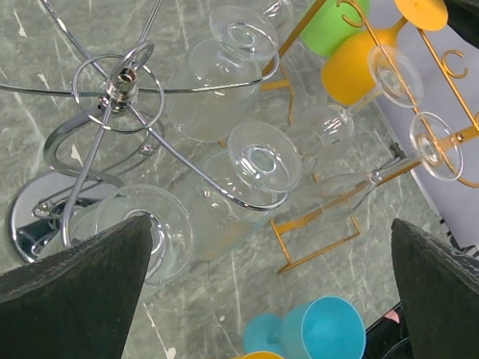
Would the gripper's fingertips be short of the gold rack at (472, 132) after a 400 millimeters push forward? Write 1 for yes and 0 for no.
0
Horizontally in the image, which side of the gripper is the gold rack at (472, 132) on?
right
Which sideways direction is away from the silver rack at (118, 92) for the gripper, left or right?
right
